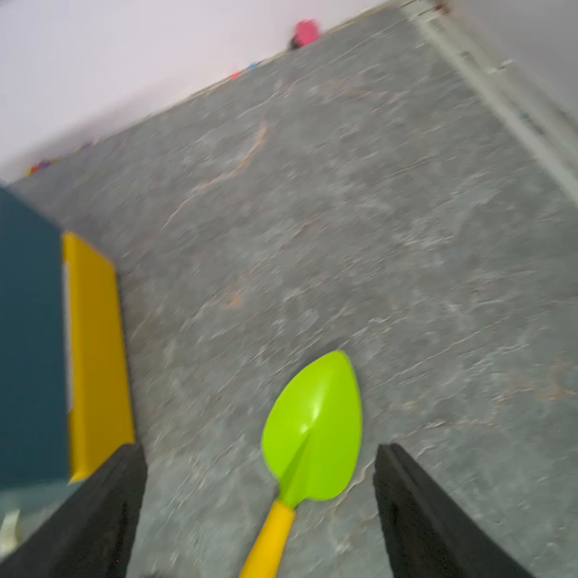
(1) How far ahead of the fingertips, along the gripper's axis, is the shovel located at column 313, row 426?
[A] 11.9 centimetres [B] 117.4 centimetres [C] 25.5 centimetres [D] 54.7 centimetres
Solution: A
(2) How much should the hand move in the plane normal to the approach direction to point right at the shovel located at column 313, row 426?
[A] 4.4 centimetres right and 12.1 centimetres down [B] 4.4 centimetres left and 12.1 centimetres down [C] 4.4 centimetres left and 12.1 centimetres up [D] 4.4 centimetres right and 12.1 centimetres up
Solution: A
